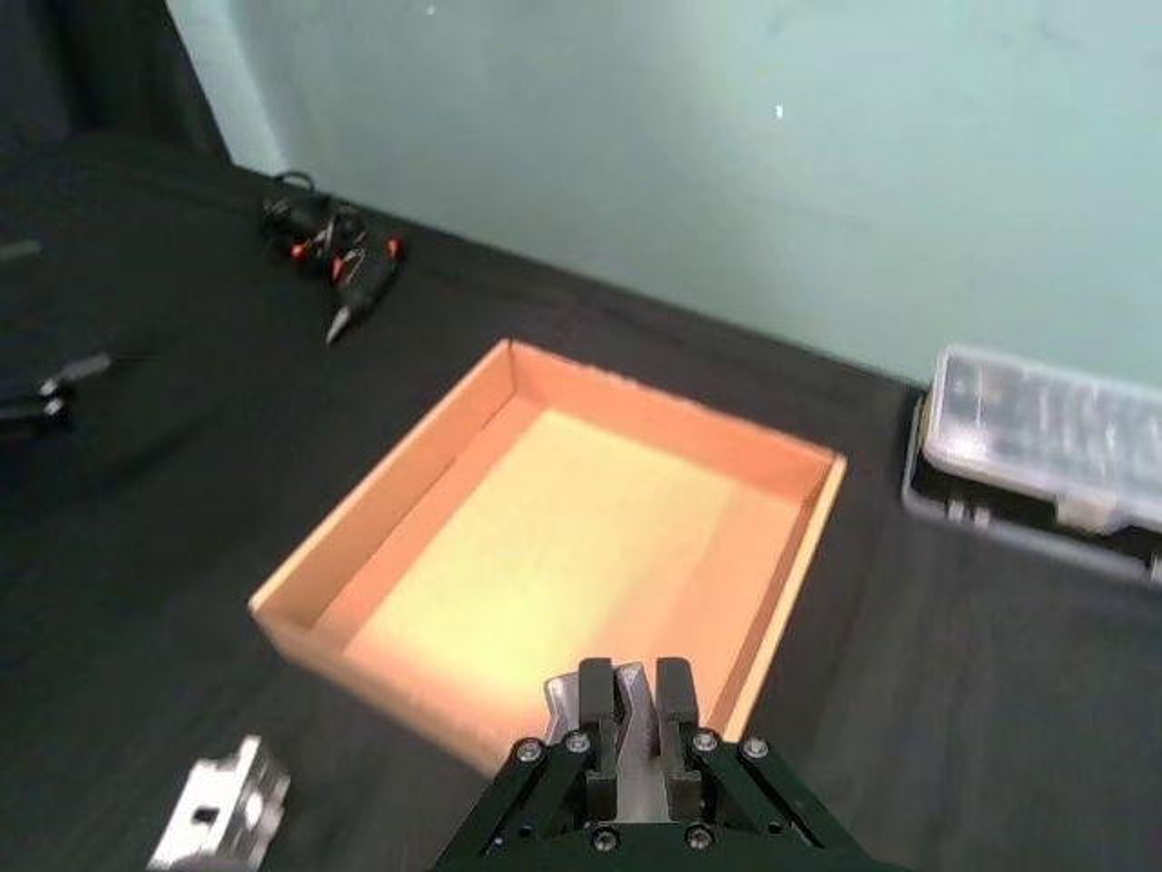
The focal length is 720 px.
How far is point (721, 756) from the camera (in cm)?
12.9
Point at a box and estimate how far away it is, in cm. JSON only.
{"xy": [571, 513], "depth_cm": 37.9}
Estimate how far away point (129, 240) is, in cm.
56.8
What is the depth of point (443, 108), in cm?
85.6
